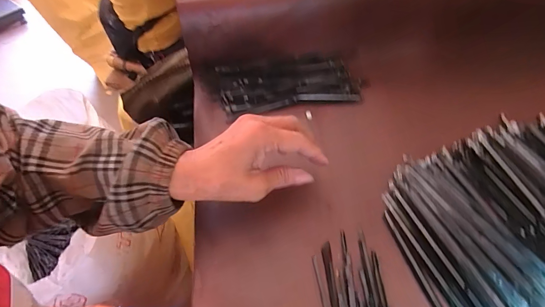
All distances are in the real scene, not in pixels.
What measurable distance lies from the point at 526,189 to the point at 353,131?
195 millimetres

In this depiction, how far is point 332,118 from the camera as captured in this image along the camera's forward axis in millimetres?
432

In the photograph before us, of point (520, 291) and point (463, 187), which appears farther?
point (463, 187)

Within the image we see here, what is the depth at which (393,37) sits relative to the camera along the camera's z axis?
45.4 centimetres

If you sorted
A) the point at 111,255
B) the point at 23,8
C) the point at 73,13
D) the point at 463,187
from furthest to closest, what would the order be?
the point at 23,8, the point at 73,13, the point at 111,255, the point at 463,187

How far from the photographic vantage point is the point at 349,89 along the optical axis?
44.2 centimetres

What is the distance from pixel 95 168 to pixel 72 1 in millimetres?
1514

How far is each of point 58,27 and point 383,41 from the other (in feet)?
5.19

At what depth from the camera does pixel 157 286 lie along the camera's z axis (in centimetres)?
68.9

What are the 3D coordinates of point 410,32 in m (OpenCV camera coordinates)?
(0.195, -0.171, 0.447)

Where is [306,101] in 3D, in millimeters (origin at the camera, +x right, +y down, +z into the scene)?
(47, -71, 439)

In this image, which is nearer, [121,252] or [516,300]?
[516,300]

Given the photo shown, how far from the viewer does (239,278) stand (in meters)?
0.31

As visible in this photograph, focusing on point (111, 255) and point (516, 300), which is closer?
point (516, 300)

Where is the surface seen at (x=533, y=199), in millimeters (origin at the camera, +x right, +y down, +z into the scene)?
(249, 44, 303)

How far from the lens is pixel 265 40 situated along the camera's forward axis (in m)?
0.45

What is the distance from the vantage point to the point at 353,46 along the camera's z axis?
1.531 ft

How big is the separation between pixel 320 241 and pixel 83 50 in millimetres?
1688

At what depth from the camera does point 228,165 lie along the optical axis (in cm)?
27.7

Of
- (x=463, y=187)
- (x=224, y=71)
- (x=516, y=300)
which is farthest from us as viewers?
(x=224, y=71)

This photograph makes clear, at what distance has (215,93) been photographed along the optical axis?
450mm

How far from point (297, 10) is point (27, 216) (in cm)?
37.5

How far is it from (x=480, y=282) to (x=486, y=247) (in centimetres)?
3.2
